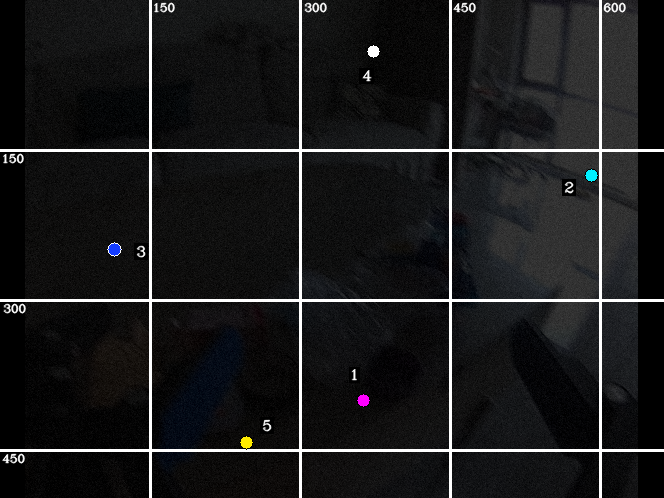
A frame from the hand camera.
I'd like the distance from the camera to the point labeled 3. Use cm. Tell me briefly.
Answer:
Depth: 41.3 cm.
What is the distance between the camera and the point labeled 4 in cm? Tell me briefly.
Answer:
236.6 cm from the camera.
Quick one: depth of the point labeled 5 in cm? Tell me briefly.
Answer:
About 19.8 cm from the camera.
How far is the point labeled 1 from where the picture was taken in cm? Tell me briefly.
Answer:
Estimated at 23.8 cm.
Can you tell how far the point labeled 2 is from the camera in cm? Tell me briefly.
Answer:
It's roughly 270.4 cm from the lens.
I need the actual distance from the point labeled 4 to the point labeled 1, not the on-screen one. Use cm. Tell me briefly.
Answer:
It's about 275.8 cm.
